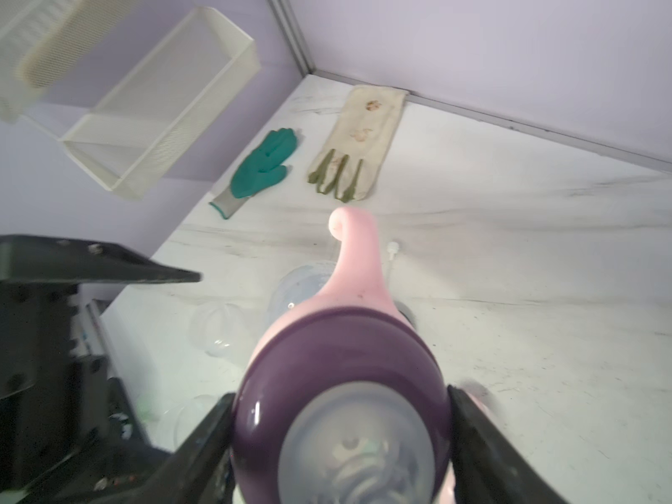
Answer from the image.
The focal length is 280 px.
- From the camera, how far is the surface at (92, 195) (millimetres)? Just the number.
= 540
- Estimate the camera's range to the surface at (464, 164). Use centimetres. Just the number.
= 44.8
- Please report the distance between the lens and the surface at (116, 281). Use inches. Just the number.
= 5.8
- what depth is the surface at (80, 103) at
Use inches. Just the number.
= 18.3
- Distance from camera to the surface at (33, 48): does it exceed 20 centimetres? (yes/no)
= Yes
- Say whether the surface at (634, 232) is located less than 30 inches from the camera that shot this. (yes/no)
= Yes
